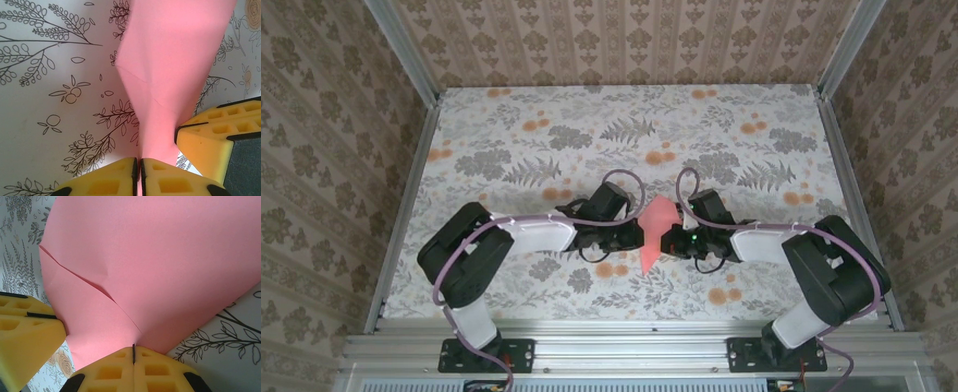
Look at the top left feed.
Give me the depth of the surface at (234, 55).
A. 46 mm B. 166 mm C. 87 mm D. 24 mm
B
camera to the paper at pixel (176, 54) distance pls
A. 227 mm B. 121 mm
B
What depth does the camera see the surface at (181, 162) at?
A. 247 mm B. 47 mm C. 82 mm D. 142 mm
D
